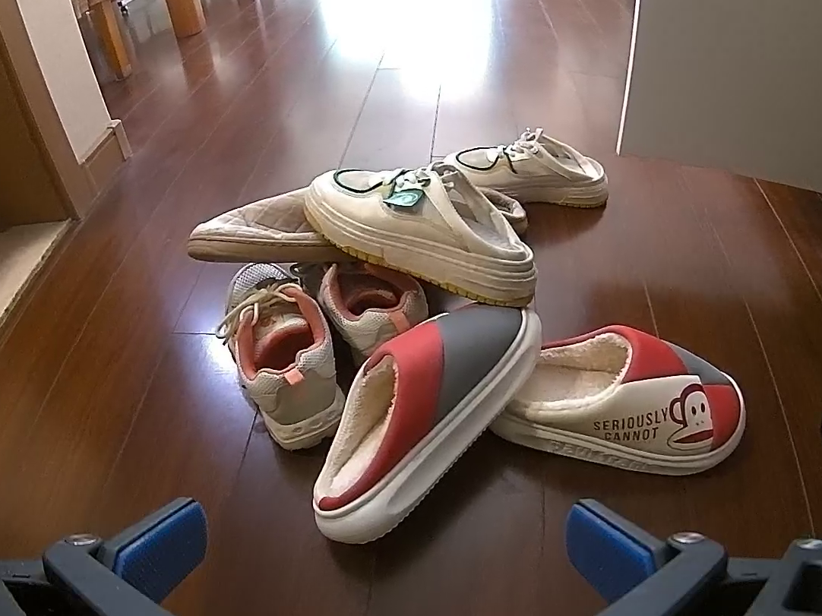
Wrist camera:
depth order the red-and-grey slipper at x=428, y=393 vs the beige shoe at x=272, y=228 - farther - the beige shoe
